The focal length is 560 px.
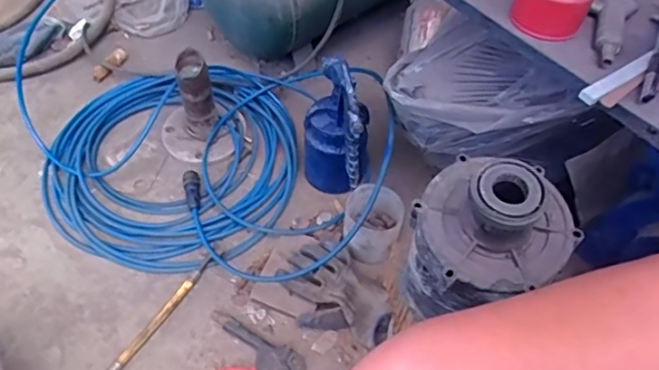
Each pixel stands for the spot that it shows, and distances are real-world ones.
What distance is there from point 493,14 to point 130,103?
0.74m

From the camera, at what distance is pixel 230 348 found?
2.652 feet

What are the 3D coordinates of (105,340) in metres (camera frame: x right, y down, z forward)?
(-0.326, 0.227, 0.819)

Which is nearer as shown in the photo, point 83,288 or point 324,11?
point 83,288

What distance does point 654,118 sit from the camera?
0.54m

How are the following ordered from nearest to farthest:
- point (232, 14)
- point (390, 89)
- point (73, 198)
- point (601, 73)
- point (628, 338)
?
1. point (628, 338)
2. point (601, 73)
3. point (390, 89)
4. point (73, 198)
5. point (232, 14)

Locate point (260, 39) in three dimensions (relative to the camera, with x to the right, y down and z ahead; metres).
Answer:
(-0.133, -0.280, 1.085)

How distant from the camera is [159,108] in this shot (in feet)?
3.55

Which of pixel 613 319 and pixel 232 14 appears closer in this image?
pixel 613 319

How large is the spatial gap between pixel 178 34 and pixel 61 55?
0.26 meters

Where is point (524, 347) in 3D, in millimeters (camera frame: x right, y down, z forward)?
(96, 81, 280)

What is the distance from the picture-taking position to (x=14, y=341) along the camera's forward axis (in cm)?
81.0

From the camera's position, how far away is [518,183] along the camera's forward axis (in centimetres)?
49.0

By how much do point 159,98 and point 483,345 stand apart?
3.092 feet

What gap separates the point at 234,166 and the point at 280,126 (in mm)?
123

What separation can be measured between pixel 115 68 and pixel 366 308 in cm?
73.4

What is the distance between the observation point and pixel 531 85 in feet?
2.24

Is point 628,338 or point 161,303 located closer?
point 628,338

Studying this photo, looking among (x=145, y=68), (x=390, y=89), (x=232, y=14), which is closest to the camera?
(x=390, y=89)

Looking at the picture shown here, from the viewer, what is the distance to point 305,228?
3.062 feet

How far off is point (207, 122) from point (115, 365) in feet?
1.48

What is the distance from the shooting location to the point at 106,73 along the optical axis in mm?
1165

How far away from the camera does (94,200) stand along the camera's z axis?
0.97 metres
